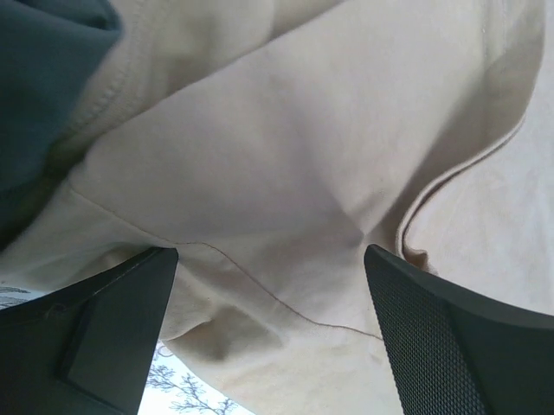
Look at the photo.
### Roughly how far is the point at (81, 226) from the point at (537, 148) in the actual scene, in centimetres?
~22.6 centimetres

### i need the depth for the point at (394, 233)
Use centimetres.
~18.0 centimetres

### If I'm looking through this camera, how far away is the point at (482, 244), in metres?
~0.205 metres

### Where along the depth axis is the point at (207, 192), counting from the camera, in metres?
~0.133 metres

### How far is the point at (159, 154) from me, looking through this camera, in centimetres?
~12.1 centimetres

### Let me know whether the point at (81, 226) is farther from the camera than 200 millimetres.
no

